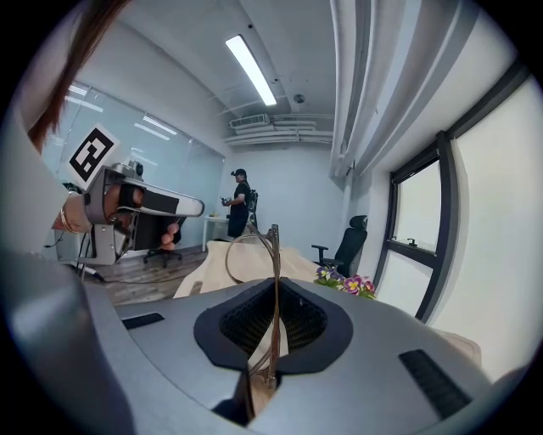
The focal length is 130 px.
**I wonder if pixel (285, 206) is further away from the camera than pixel (377, 244).**
Yes

**What is the true 3D distance from pixel (312, 179) to pixel (188, 181), in meters?**
2.66

**Please estimate how far pixel (285, 206) lies from pixel (209, 214). I need it in meters.**
1.77

